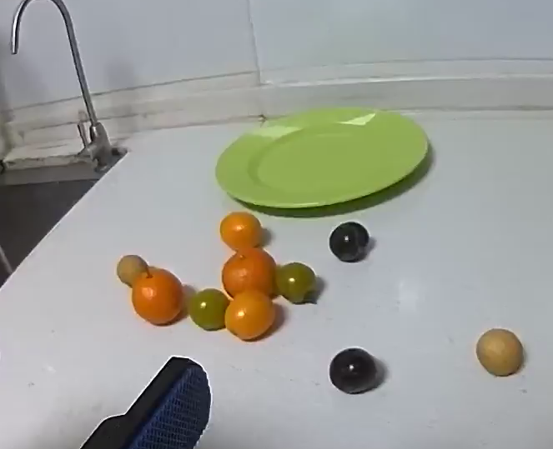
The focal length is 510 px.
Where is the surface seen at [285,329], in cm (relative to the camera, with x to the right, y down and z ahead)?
(0.5, 7.0, 34.1)

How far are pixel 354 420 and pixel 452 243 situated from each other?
0.174 metres

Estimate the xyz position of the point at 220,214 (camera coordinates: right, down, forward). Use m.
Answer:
(-0.053, -0.009, 0.486)

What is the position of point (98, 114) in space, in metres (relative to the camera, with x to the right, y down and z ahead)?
(-0.281, -0.162, 0.751)

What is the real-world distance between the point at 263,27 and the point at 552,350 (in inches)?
20.35

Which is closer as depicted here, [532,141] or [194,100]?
[532,141]

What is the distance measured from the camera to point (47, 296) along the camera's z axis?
1.411 feet

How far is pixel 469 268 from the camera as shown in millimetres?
352

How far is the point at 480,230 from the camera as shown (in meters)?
0.385

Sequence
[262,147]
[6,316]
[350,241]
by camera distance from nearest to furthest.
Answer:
[350,241]
[6,316]
[262,147]

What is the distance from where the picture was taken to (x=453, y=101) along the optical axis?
1.935ft

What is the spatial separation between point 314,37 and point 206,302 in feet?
1.305

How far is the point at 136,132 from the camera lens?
739 millimetres

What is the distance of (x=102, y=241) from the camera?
19.37 inches

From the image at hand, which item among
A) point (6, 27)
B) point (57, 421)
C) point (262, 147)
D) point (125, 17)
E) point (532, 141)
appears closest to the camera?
point (57, 421)

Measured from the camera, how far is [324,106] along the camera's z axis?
64.5 cm

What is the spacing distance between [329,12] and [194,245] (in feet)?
1.095

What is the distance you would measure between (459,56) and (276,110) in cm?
24.6

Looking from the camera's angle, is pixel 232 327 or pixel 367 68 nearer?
pixel 232 327

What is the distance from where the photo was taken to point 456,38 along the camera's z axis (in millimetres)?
561

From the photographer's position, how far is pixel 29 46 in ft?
2.423

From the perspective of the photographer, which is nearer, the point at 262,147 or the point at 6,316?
the point at 6,316

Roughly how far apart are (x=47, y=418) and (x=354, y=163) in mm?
367
